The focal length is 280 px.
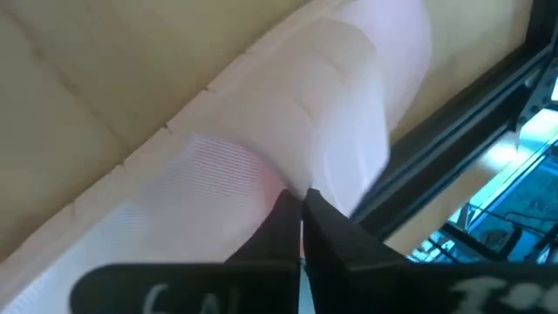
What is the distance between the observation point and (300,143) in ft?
0.426

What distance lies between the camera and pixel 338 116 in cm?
14.5

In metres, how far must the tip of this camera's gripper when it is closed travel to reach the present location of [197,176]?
0.058

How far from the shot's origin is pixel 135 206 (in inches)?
5.08

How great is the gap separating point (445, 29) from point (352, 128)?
129 mm

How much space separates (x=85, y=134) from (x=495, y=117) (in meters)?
0.332

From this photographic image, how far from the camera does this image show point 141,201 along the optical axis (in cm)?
13.0

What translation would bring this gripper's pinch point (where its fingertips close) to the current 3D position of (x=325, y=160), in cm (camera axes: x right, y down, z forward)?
(1.4, -1.7, 3.7)

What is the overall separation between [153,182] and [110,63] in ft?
0.176

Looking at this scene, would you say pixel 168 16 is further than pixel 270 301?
Yes

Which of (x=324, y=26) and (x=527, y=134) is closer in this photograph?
(x=324, y=26)

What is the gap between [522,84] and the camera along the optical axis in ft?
0.884

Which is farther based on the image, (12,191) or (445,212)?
(445,212)

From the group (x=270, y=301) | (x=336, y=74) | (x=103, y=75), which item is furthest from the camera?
(x=336, y=74)

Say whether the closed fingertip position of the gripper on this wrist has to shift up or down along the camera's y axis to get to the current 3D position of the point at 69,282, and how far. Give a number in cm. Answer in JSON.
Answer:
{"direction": "down", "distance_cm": 3.7}

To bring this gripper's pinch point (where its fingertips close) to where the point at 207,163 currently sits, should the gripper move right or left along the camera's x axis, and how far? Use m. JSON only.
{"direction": "left", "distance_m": 0.045}

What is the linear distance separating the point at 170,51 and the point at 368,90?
0.102 meters

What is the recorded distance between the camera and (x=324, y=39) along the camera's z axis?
139 mm

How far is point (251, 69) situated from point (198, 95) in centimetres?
2.9

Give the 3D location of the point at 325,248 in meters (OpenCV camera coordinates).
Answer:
(0.012, 0.023, 0.072)

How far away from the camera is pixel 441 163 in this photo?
10.07 inches

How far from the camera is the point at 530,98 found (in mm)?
286

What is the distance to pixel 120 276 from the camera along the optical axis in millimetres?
34

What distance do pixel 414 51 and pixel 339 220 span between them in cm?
16.7

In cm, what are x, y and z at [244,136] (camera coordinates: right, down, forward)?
(-1.5, -0.9, 12.7)

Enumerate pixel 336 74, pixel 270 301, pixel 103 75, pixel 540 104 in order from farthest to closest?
1. pixel 540 104
2. pixel 336 74
3. pixel 103 75
4. pixel 270 301

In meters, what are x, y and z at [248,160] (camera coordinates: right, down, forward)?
(-0.015, 0.002, 0.142)
